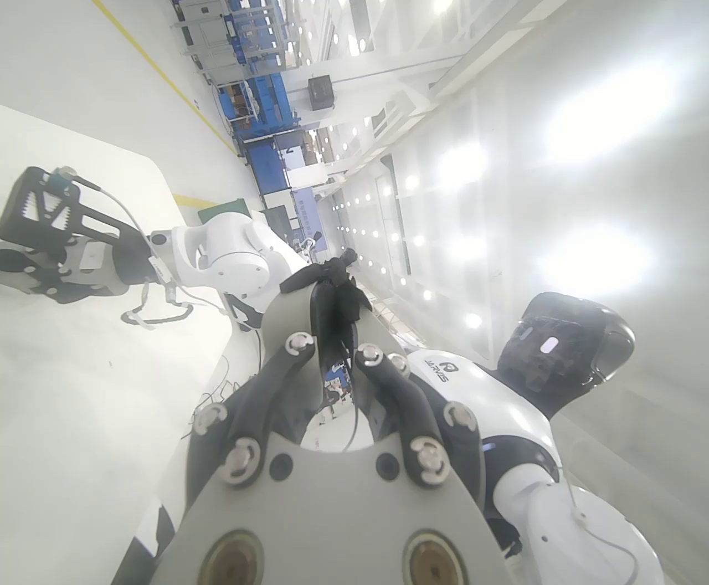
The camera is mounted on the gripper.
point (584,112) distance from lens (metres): 1.84
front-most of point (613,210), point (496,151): point (613,210)
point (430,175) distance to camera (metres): 4.26
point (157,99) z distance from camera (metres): 2.20
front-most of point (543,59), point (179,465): point (179,465)
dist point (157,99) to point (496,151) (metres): 3.44
